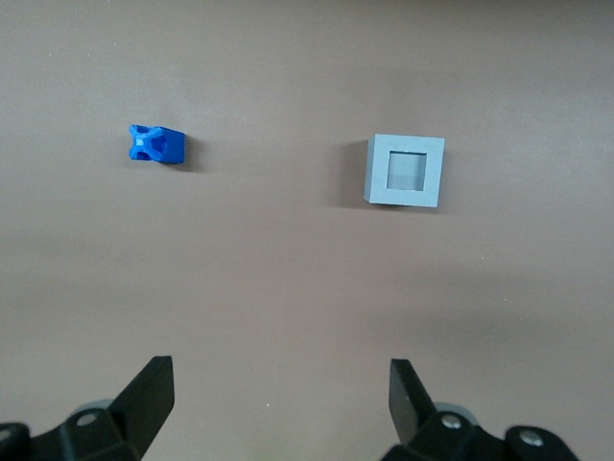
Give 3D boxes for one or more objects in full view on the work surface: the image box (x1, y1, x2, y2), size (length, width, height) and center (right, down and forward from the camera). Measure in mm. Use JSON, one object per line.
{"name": "blue plastic block", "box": [130, 125, 185, 163], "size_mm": [50, 45, 87], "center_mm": [-208, -120, 524]}

